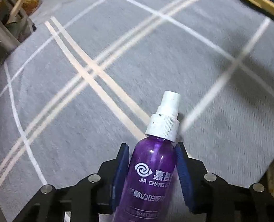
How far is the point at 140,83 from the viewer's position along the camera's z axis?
0.539 feet

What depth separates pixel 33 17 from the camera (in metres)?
0.743

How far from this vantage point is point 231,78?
14.6 cm

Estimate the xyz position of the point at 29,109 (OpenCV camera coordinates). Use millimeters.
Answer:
(-146, -1, 183)

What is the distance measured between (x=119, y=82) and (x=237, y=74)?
0.420 feet

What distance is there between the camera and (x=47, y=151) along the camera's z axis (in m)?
0.158

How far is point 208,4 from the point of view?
0.622 feet

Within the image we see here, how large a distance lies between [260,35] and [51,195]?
27.3cm

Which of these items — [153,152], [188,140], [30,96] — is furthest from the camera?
[30,96]

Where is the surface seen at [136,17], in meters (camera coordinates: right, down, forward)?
(-0.003, -0.132, 0.203)

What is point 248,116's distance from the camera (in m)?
0.130

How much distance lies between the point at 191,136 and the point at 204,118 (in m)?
0.021

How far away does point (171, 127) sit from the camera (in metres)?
0.111

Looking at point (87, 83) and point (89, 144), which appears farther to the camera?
point (87, 83)

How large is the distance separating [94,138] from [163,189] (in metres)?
0.084

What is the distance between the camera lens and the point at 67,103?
0.572 feet

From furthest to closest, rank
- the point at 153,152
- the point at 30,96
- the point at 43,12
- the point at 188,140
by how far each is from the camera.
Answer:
the point at 43,12 → the point at 30,96 → the point at 188,140 → the point at 153,152

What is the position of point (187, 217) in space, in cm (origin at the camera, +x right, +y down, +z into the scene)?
(4.1, 9.3, 11.3)

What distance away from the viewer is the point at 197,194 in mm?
67

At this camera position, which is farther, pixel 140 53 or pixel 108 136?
pixel 140 53

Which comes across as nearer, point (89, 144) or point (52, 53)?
point (89, 144)

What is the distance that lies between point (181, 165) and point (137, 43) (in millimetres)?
149

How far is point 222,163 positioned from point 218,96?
66 mm
